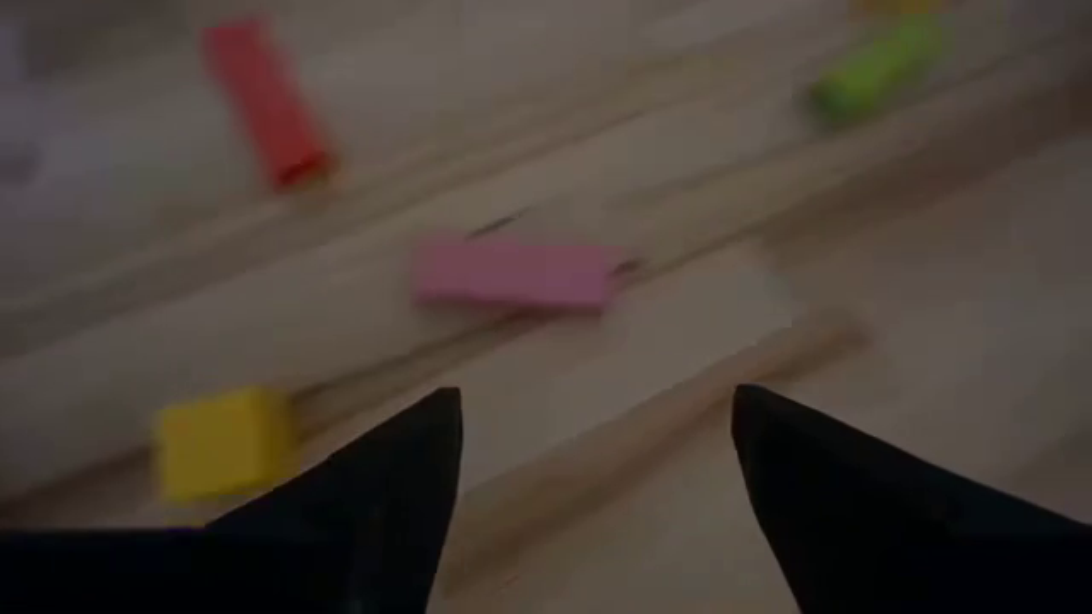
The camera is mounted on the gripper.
Reading the picture as a north-up map, is the red bar @ (267, 99) further north than the pink bar @ (519, 273)? yes
Loading items starting from the right side of the image, is the yellow cube @ (224, 442) loaded after or before the pink bar @ (519, 273)? after
In the camera image, which way does the gripper travel when it goes straight from the red bar @ (267, 99) over to the pink bar @ (519, 273): left or right? right
Plotting raw top-origin pixel (x, y) centers on a standard y-up chart, which point sits nearer the chart's top, the red bar @ (267, 99) or the pink bar @ (519, 273)? the pink bar
